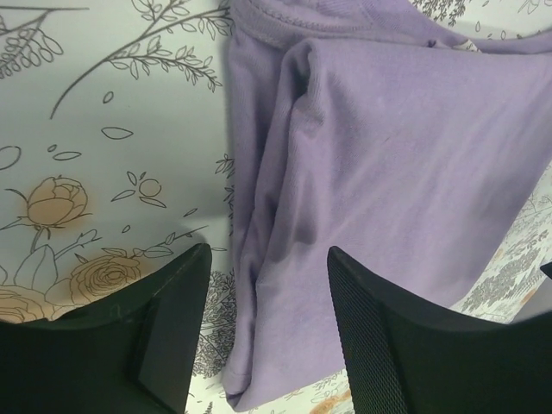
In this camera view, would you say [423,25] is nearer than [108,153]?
No

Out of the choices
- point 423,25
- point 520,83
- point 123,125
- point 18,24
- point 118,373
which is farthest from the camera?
point 520,83

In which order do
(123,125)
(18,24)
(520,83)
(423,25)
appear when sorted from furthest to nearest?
(520,83) > (423,25) > (123,125) > (18,24)

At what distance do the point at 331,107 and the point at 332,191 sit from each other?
0.132 ft

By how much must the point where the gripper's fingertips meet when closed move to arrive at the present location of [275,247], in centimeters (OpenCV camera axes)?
(0.4, -0.1, 0.0)

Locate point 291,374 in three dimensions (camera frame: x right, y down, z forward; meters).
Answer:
(0.014, 0.102, 0.209)

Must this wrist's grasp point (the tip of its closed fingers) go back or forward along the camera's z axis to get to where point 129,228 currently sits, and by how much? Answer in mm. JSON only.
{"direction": "back", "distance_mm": 22}

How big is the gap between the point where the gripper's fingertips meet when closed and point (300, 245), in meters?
0.02

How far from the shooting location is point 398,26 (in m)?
0.14

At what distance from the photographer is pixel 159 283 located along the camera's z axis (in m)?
0.10

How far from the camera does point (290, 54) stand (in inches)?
4.44

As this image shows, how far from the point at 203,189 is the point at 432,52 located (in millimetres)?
110

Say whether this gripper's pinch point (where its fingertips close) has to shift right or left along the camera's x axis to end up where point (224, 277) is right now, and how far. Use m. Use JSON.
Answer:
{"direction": "left", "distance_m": 0.021}

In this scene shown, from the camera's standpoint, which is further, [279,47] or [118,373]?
[279,47]

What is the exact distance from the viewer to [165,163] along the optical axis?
120 mm

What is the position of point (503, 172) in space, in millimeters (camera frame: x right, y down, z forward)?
(169, -27, 242)

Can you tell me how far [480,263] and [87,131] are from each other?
0.33 m

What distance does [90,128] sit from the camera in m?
0.10

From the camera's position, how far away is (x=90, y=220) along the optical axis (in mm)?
118

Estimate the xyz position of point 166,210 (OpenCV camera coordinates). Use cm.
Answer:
(-4.0, 0.0, 13.1)

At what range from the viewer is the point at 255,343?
0.18m

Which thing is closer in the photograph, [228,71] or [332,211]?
[228,71]

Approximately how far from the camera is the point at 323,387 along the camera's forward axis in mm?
320

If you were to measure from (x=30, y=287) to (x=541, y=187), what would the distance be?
0.41m

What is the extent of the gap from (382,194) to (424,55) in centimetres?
6.7

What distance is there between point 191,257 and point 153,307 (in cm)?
4.2

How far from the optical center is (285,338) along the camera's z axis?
0.618 ft
